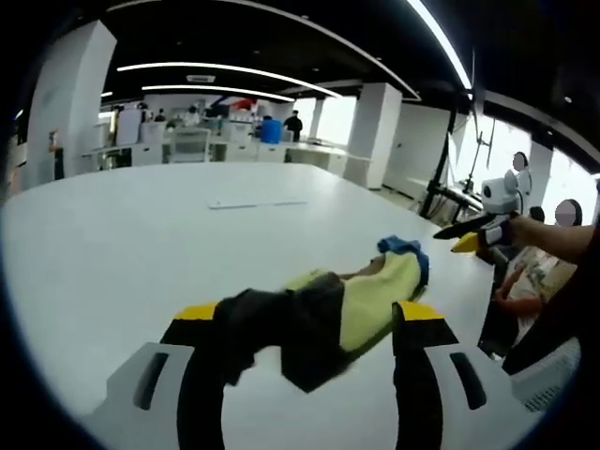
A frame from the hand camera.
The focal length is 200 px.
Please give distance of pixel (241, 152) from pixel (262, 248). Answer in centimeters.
About 214.9 cm
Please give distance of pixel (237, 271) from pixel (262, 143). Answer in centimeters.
About 233.0 cm
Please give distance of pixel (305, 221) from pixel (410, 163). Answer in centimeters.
About 465.5 cm
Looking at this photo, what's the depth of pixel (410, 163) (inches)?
About 165.0 in
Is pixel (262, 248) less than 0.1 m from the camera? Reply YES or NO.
NO
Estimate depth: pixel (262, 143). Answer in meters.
About 2.309 m
